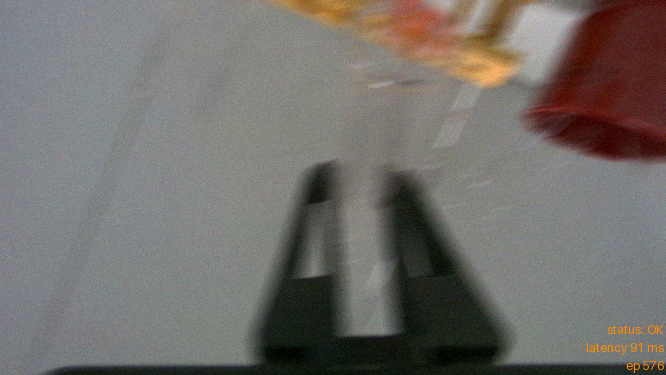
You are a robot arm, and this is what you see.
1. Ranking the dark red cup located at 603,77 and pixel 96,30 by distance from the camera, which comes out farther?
pixel 96,30
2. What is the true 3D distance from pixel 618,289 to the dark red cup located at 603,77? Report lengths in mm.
316 millimeters
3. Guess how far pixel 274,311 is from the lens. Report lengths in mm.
74 millimeters
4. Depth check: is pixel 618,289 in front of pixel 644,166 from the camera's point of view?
nope
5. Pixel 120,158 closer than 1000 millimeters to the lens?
yep
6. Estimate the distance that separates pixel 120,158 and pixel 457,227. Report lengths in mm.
473 millimeters
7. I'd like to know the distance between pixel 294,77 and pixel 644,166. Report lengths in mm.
356 millimeters
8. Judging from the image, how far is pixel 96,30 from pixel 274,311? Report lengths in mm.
580 millimeters
